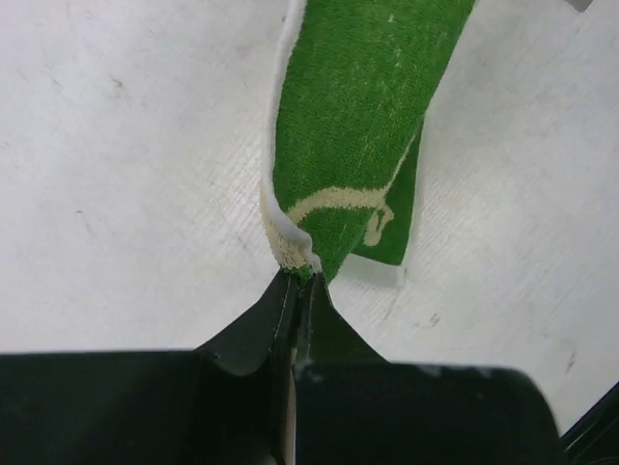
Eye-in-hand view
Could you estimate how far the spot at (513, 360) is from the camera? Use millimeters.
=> Maybe 296 mm.
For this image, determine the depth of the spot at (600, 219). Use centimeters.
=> About 27.3 cm.
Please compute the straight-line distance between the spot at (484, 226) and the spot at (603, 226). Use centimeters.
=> Just about 8.1 cm.
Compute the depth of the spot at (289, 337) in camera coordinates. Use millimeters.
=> Looks like 87 mm.
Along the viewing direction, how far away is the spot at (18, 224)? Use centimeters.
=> The depth is 30.1 cm.
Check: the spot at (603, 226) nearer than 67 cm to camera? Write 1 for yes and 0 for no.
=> 1
